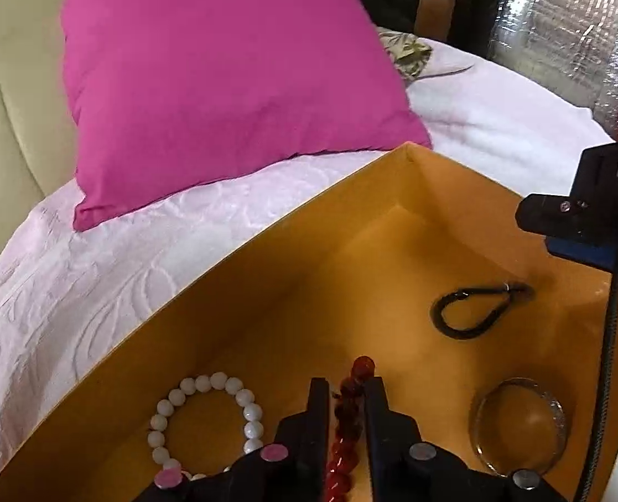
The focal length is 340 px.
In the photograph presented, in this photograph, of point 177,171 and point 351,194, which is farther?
point 177,171

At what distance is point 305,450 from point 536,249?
0.21 metres

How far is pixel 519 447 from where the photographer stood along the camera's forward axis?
0.439 feet

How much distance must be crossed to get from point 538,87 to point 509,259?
1.502 ft

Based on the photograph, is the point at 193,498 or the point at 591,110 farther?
the point at 591,110

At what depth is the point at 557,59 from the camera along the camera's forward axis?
610 millimetres

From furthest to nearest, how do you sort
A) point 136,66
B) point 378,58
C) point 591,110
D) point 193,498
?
point 591,110 > point 378,58 > point 136,66 > point 193,498

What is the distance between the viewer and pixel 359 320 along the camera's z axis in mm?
195

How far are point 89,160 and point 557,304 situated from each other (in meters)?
0.39

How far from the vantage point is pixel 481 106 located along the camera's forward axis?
41.7 centimetres

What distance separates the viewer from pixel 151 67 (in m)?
0.23

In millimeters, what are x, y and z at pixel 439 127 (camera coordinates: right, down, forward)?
(180, -182, 440)

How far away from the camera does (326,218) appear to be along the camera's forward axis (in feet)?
0.66

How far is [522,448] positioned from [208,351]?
0.18 m

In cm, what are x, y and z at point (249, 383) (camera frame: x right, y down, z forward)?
(-3.2, 6.9, 16.8)

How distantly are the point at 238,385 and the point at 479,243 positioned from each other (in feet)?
0.64

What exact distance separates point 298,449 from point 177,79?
0.28 meters

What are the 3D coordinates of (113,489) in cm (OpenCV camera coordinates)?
(-10.8, 11.8, 12.3)

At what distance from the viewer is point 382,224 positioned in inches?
10.05

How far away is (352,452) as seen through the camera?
5.13 inches

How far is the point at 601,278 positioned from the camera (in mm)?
162

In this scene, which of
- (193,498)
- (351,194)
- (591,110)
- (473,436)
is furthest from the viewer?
(591,110)
